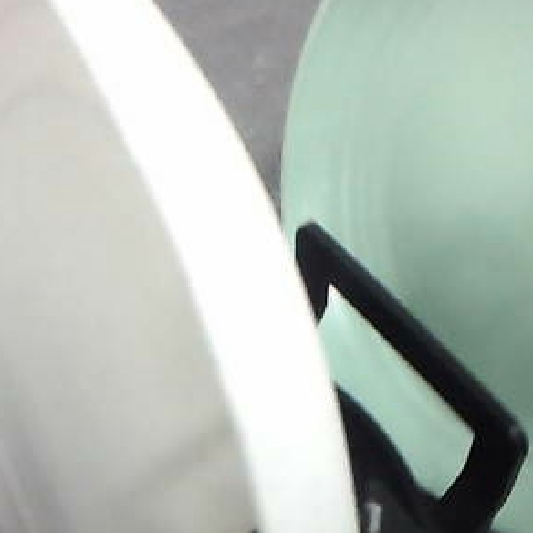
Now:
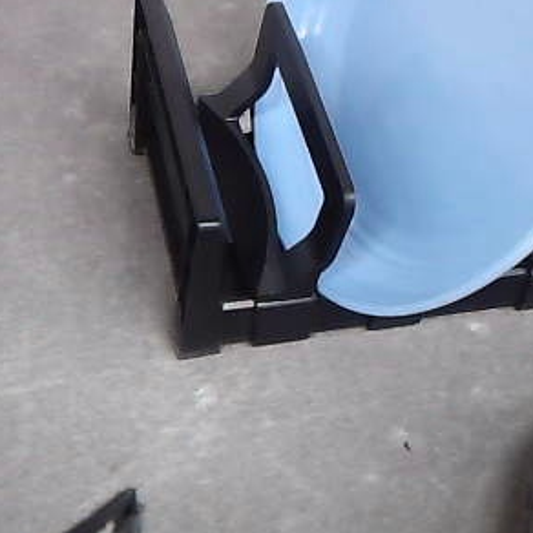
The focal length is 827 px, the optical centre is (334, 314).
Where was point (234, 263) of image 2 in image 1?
out of view
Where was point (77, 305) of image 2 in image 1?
out of view
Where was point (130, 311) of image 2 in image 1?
out of view
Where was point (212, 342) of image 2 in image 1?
out of view
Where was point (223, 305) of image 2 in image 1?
out of view
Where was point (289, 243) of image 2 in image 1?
out of view
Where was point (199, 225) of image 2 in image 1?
out of view
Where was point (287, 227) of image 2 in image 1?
out of view
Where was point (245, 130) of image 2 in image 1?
out of view
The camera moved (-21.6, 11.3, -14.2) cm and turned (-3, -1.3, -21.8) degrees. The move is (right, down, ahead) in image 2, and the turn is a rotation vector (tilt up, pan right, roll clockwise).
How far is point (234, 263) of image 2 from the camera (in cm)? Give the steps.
In image 1: out of view, so can't triangulate
Estimated depth ≈ 33.0 cm
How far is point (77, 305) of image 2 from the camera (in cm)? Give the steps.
In image 1: out of view, so can't triangulate
Estimated depth ≈ 32.6 cm
